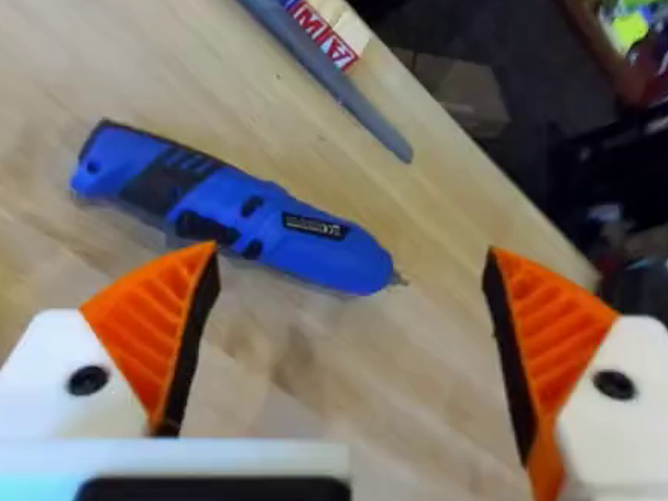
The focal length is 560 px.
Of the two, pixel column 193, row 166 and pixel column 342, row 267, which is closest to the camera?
pixel column 193, row 166
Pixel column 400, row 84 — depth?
approximately 48.8 centimeters
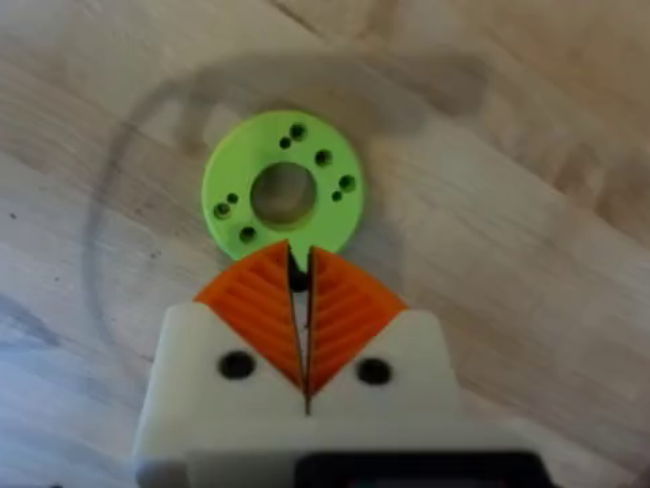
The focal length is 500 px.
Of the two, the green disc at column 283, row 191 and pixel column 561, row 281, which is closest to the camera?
the green disc at column 283, row 191
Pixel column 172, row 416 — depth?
approximately 12.3 centimeters
